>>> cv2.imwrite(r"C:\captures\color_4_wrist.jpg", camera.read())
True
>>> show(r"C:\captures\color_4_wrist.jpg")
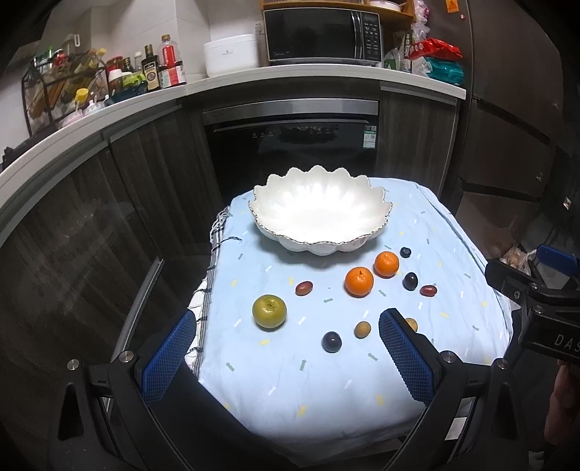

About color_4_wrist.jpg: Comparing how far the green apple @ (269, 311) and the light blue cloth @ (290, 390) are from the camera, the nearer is the light blue cloth.
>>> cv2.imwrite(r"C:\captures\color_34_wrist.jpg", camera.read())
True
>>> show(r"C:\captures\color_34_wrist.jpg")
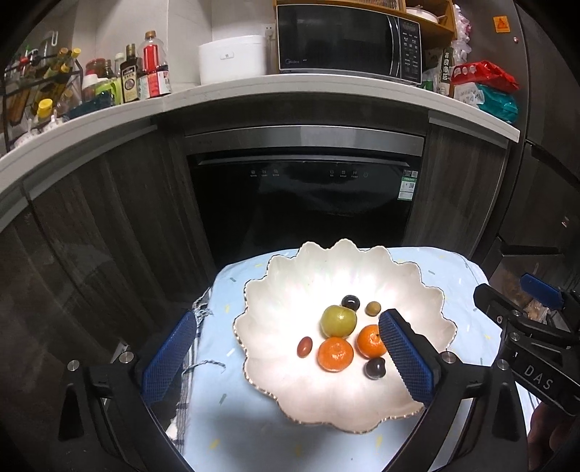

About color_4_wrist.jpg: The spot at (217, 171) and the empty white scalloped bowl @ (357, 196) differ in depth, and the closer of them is the empty white scalloped bowl @ (357, 196).
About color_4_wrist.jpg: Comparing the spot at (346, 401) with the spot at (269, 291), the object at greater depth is the spot at (269, 291).
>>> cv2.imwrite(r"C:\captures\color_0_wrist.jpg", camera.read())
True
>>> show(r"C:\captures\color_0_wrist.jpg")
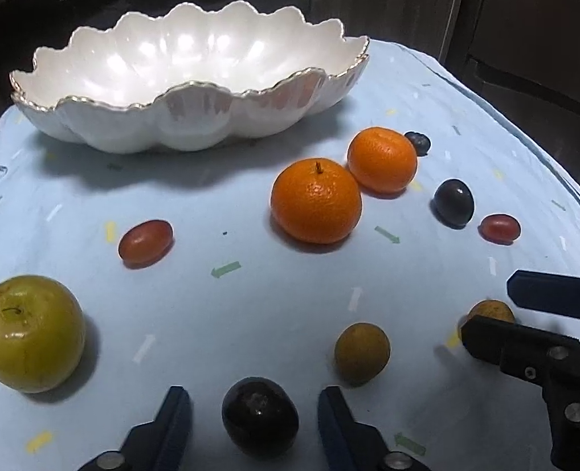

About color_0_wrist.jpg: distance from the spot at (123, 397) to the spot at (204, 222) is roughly 10 cm
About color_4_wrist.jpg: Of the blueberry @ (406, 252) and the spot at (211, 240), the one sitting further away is the spot at (211, 240).
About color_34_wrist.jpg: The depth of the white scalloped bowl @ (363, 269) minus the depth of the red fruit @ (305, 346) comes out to 8 cm.
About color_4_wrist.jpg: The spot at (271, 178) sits 50 cm from the camera.
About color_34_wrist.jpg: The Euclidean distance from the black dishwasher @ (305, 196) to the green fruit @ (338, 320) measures 36 cm.
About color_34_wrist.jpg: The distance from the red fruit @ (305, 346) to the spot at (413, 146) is 48 cm.
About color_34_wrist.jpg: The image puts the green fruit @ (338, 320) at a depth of 26 cm.
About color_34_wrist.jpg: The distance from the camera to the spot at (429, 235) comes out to 57 cm.
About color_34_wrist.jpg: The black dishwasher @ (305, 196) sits 54 cm from the camera.
